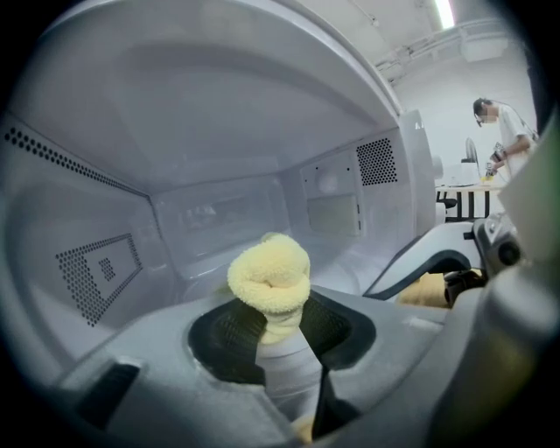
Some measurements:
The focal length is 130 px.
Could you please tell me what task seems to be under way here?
The gripper seems to be wiping the inside of a microwave with a pale yellow cloth.
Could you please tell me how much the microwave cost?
Sorry, the photo can't tell me its price.
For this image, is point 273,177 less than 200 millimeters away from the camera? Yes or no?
no
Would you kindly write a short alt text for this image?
Wrist-camera view of a gripper holding a soft yellow cloth inside a microwave, with a person working in the background.
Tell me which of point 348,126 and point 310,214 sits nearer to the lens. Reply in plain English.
Point 348,126, I think.
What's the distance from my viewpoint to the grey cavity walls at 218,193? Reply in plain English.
About 249 millimeters from the camera.
